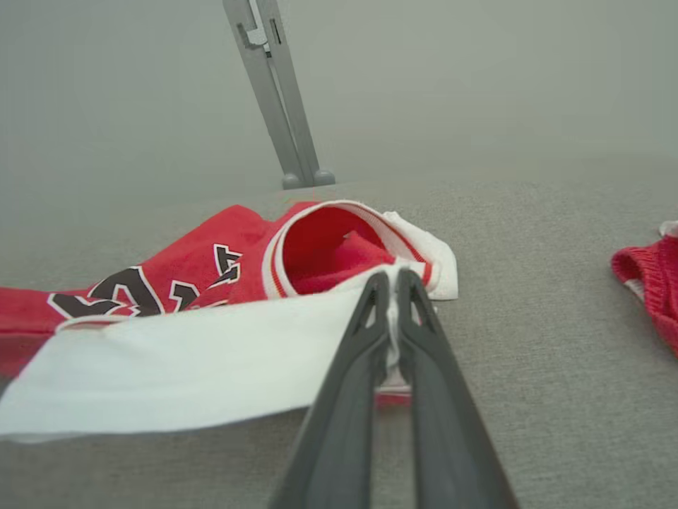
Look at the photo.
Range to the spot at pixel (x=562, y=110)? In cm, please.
It's roughly 58.6 cm from the lens.
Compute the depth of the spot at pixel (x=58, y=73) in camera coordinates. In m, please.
About 0.628 m from the camera.
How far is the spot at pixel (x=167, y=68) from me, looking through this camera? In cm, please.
Approximately 60.6 cm.
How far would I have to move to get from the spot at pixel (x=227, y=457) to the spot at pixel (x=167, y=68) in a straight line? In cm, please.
I'd say 62.7 cm.
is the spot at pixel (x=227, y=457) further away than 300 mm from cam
no
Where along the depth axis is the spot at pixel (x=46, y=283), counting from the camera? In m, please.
It's roughly 0.364 m from the lens.
